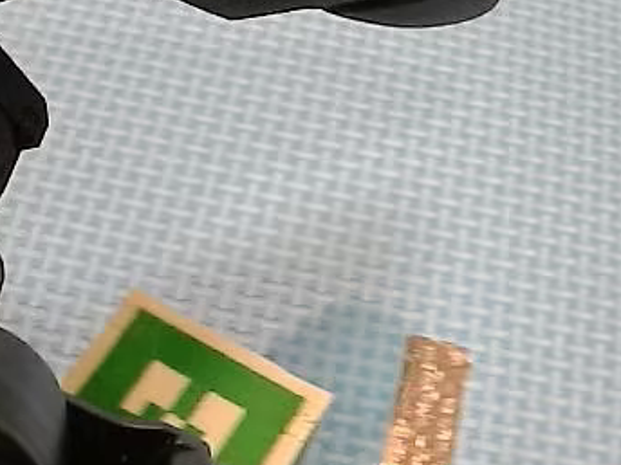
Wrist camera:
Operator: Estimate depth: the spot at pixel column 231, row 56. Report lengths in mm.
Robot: 244 mm
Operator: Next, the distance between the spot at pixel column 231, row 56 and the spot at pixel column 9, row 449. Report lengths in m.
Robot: 0.172 m
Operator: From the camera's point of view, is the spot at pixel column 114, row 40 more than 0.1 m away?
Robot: Yes
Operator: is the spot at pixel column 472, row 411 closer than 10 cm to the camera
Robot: No
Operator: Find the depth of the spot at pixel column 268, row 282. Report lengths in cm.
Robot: 21.5 cm
